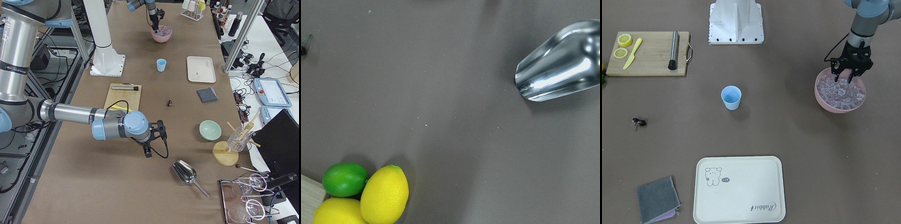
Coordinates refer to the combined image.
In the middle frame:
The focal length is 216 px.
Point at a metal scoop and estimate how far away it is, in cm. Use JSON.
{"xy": [557, 70], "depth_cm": 32.8}
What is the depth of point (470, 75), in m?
0.365
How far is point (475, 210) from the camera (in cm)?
33.5
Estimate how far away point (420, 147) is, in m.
0.362
